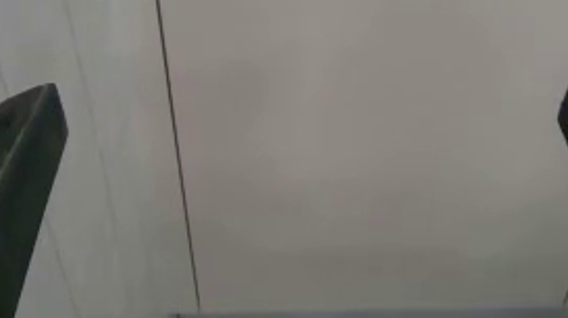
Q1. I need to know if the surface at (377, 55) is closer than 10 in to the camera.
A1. No.

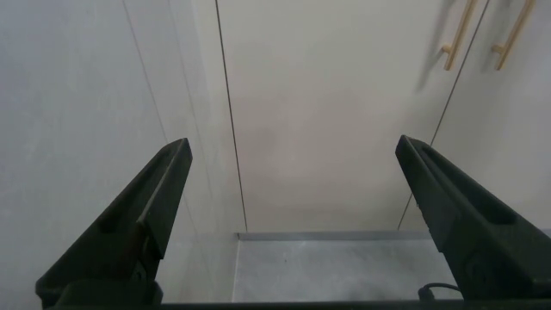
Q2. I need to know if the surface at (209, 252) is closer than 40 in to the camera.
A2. Yes.

